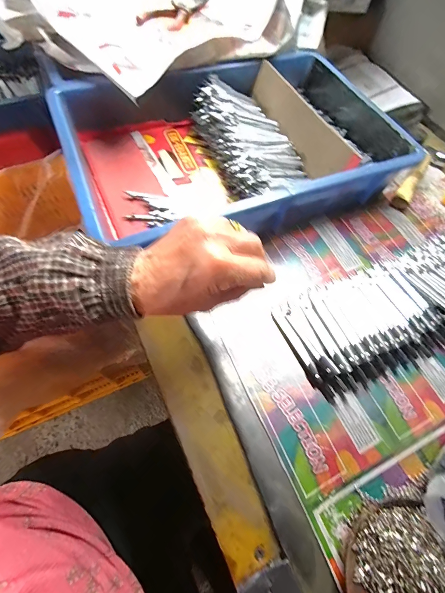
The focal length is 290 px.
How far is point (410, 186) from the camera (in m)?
0.438
